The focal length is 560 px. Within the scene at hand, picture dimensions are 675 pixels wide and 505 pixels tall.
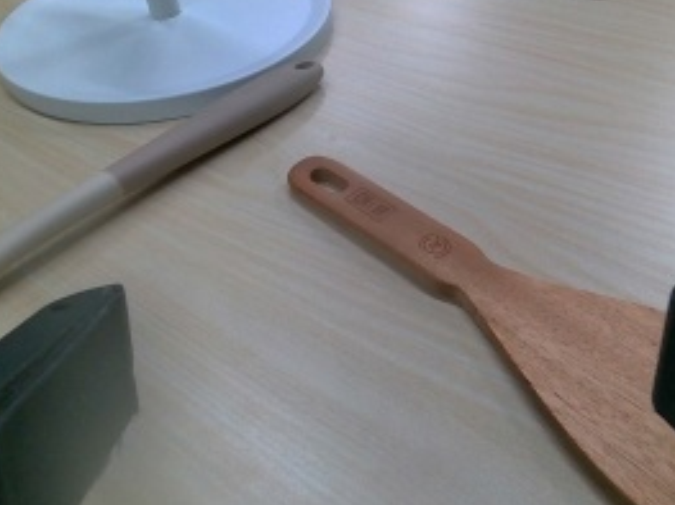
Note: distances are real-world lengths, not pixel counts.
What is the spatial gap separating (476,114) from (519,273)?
0.11m

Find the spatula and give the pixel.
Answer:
(565, 334)

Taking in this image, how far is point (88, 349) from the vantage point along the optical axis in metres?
0.07

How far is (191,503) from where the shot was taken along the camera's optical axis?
157 mm

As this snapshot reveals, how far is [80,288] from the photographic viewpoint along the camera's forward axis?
0.21m

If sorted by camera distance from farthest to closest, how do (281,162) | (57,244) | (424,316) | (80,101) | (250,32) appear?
1. (250,32)
2. (80,101)
3. (281,162)
4. (57,244)
5. (424,316)

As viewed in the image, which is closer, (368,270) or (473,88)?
(368,270)

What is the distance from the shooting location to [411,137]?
270 millimetres

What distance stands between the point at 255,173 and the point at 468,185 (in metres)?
0.10

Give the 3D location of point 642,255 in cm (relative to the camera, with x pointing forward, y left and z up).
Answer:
(21.2, -11.7, -0.1)

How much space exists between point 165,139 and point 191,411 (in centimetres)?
13.0

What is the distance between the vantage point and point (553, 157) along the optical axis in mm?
254

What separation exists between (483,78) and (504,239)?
0.12 metres

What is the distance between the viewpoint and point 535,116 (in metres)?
0.28

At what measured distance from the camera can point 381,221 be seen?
0.716ft

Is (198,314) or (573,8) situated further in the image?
(573,8)

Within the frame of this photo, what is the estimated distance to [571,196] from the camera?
0.24m

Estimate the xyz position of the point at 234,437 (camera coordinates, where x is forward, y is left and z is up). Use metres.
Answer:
(0.170, 0.031, -0.057)
